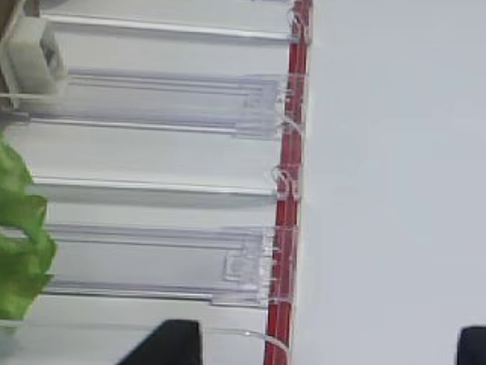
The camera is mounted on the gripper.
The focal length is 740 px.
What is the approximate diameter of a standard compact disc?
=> About 12 centimetres
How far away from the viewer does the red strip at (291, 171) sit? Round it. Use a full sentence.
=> In camera coordinates, the red strip at (291, 171) has a depth of 37 cm.
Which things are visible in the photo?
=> The photo shows clear plastic channels or trays, a red strip, a green leafy-looking item, a small white block, a pale surface and dark gripper tips at the bottom edge.
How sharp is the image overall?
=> The image is somewhat soft and lacks fine detail.
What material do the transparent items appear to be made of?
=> Plastic
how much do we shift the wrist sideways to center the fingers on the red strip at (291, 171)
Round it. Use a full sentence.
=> The side-to-side move that centers the gripper on the red strip at (291, 171) is 2 cm left.
